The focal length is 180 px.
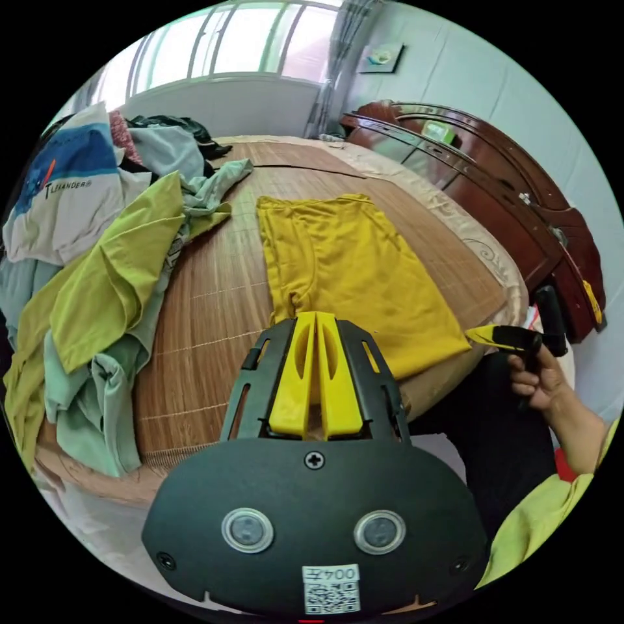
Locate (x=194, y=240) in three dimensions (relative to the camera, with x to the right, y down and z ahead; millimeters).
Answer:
(-241, -152, 298)

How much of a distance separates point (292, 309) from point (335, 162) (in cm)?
104.8

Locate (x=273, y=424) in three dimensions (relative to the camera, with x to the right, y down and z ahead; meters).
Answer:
(-0.016, 0.040, 0.061)

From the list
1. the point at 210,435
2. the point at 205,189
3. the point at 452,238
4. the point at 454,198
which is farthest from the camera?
the point at 454,198

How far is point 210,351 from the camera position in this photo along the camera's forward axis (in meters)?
0.198

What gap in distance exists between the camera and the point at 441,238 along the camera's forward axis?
1.821ft

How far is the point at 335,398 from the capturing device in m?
0.070

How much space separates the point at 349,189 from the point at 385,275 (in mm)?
487

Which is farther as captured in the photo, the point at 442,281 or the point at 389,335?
the point at 442,281

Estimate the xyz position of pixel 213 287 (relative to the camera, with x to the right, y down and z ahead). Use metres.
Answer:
(-0.155, -0.044, 0.250)

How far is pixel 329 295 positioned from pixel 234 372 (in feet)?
0.543

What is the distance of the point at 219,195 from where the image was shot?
36.3 cm

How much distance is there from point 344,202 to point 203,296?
411mm

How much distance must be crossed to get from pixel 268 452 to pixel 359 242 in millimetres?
394

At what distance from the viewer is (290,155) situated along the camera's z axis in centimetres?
73.7

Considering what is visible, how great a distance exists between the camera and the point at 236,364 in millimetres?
197

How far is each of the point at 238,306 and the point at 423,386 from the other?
0.293 m

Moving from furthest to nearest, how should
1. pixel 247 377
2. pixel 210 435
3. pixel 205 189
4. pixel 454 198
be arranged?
pixel 454 198 → pixel 205 189 → pixel 210 435 → pixel 247 377

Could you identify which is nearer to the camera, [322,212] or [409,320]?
[409,320]

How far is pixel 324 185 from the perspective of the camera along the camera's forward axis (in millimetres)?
559

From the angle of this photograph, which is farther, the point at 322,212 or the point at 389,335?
the point at 322,212

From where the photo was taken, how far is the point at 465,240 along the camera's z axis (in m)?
0.629

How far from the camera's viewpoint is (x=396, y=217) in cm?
54.0
